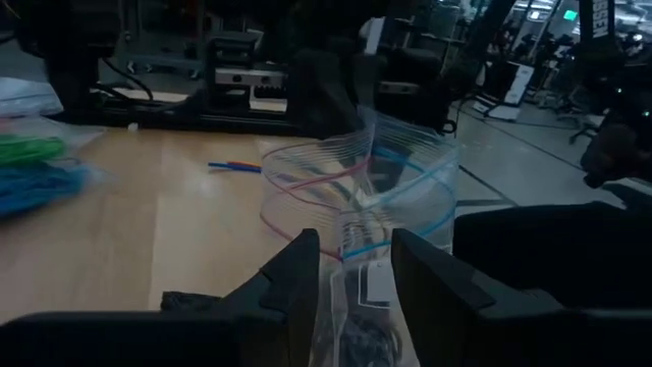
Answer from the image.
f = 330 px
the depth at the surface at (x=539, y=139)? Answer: 386.2 cm
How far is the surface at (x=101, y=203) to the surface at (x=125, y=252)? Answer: 7.8 cm
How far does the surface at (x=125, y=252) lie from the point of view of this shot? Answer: 26.5 cm
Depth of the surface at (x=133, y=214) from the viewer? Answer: 30.7 cm
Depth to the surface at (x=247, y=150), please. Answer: 48.2 cm
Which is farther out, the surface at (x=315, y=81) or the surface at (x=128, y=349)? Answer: the surface at (x=315, y=81)
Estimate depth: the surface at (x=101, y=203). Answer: 31.1 cm
